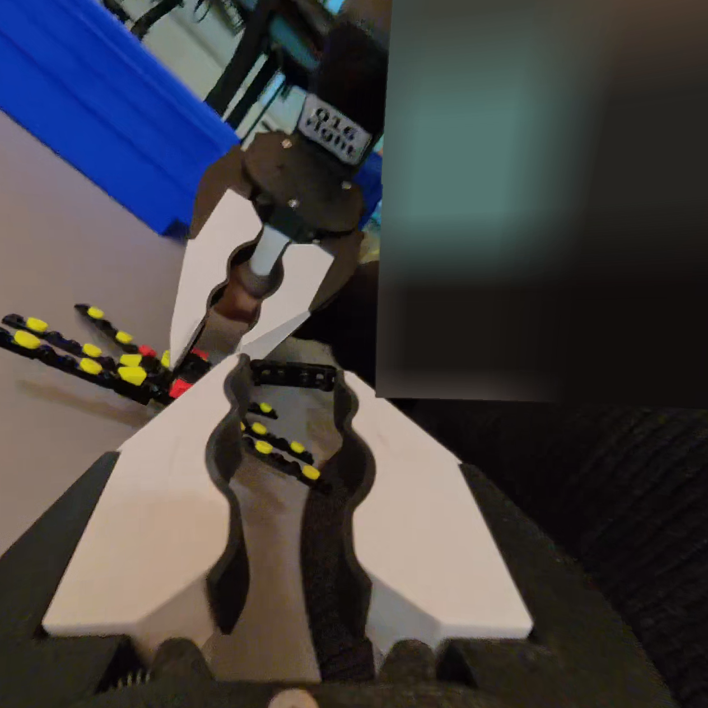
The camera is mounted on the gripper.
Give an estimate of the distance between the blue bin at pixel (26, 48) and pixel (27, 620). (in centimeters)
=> Straight line: 46.1cm.
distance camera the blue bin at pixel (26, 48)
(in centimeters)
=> It's roughly 35.8cm from the lens.
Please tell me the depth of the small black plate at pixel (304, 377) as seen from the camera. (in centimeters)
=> I'd say 15.0cm.
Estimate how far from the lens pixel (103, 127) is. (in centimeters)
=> It's about 38.9cm away.
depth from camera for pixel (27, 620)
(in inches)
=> Somewhere near 2.1in.
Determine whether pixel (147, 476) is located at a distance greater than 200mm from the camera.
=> no
